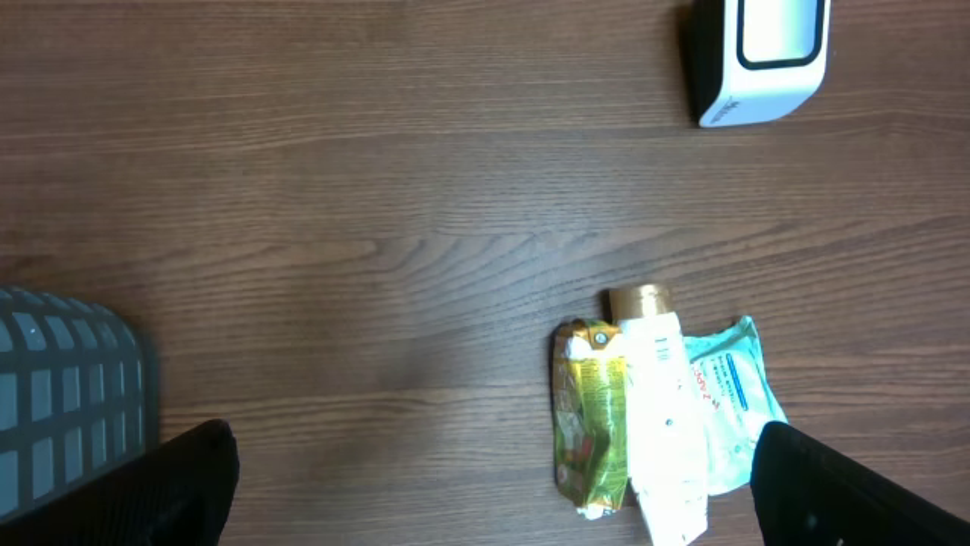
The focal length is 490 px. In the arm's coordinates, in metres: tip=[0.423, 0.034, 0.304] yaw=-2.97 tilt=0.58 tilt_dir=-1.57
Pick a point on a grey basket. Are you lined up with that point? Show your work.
Grey basket: pixel (79, 379)
Going straight down, the gripper lands at: (443, 358)
Offset right in the image ≈ -0.211 m
Offset up in the image ≈ -0.008 m
Image right, in the arm's axes = (cos(yaw), sin(yaw)) = (cos(-2.97), sin(-2.97)) = (-0.985, -0.171)
Image up, in the arm's axes = (-sin(yaw), cos(yaw)) = (0.171, -0.985)
Move = offset right × image right + offset up × image up = -0.211 × (-0.985, -0.171) + (-0.008) × (0.171, -0.985) = (0.206, 0.044) m
Target = tip + move = (0.423, 0.034) + (0.206, 0.044) = (0.629, 0.078) m
Length of the move = √(0.206² + 0.044²) = 0.211 m
Lined up (within 0.02 m)? 0.211 ≥ 0.02, so no
